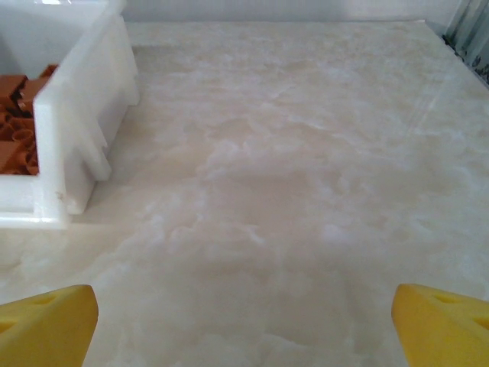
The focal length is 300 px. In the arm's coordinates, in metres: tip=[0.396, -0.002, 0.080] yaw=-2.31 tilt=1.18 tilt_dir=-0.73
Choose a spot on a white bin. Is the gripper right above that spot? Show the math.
White bin: at (76, 115)
Going straight down, the gripper lands at: (247, 355)
Gap right in the image ≈ -0.097 m
Gap up in the image ≈ 0.109 m
Image right, in the arm's axes = (cos(yaw), sin(yaw)) = (cos(-2.31), sin(-2.31)) = (-0.674, -0.739)
Image up, in the arm's axes = (-sin(yaw), cos(yaw)) = (0.739, -0.674)
Move = gap right · image right + gap up · image up = -0.097 · (-0.674, -0.739) + 0.109 · (0.739, -0.674) = (0.146, -0.002) m
Target = tip + move = (0.396, -0.002) + (0.146, -0.002) = (0.542, -0.004) m
Length of the move = √(0.146² + (-0.002)²) = 0.146 m
Lined up (within 0.02 m)? 0.146 ≥ 0.02, so no
